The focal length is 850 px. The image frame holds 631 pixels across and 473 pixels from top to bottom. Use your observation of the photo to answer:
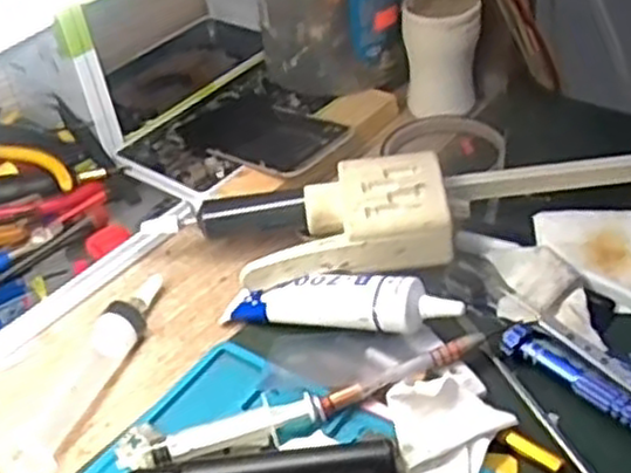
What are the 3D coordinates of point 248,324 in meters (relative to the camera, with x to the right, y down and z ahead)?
(-0.038, 0.050, 0.480)

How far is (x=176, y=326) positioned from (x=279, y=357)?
7.3 centimetres

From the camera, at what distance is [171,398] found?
442mm

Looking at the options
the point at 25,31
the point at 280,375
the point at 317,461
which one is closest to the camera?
the point at 317,461

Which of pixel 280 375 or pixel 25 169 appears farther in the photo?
pixel 25 169

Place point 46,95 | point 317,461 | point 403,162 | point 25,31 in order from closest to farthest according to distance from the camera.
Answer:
point 317,461 → point 403,162 → point 25,31 → point 46,95

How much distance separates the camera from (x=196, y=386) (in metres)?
0.45

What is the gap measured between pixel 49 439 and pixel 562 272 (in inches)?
11.30

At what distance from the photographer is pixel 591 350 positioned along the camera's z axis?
41.8cm

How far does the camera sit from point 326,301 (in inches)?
18.22

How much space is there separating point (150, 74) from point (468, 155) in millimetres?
292

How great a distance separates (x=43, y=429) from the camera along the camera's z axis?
1.452 feet

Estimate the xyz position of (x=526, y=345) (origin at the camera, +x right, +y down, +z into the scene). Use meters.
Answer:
(0.110, 0.057, 0.439)

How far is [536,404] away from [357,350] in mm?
97

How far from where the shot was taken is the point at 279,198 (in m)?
0.51

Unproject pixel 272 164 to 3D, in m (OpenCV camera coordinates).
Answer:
(-0.029, -0.048, 0.573)

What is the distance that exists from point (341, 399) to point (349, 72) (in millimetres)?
297

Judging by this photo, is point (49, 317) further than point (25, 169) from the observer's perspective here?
No

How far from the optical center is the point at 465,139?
0.60m

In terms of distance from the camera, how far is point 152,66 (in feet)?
2.41

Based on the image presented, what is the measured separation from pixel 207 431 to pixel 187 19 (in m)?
0.46

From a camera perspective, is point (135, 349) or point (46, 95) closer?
point (135, 349)

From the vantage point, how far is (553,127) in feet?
2.04
